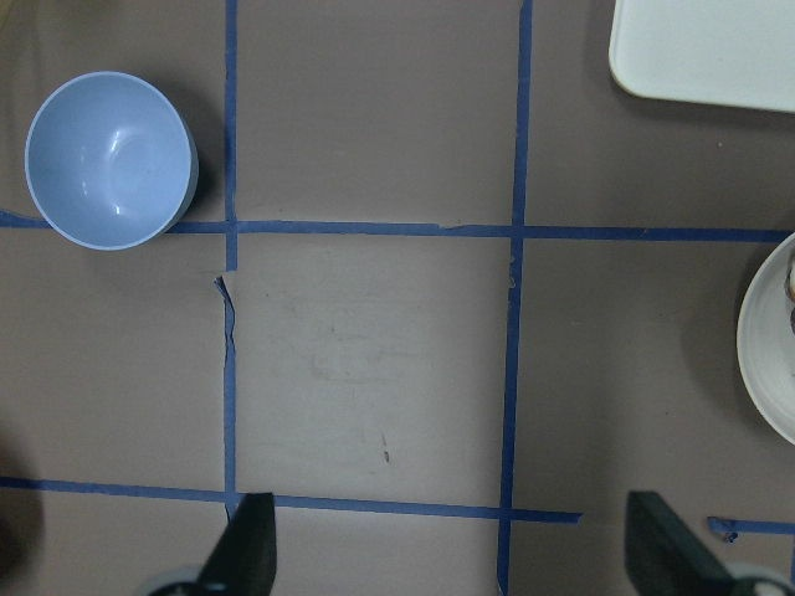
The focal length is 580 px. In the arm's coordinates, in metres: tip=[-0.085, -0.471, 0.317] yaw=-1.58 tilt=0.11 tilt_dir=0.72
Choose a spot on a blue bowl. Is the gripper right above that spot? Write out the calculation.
Blue bowl: pixel (112, 164)
Spot straight below the gripper: (448, 357)
Error right in the picture ≈ -0.278 m
Error up in the picture ≈ 0.166 m
Picture right, in the arm's axes = (cos(yaw), sin(yaw)) = (cos(-1.58), sin(-1.58)) = (-0.009, -1.000)
Picture up, in the arm's axes = (-sin(yaw), cos(yaw)) = (1.000, -0.009)
Move = error right · picture right + error up · picture up = -0.278 · (-0.009, -1.000) + 0.166 · (1.000, -0.009) = (0.169, 0.277) m
Target = tip + move = (-0.085, -0.471) + (0.169, 0.277) = (0.084, -0.194) m
Length of the move = √(0.169² + 0.277²) = 0.324 m
Lined up (within 0.02 m)? 0.324 ≥ 0.02, so no
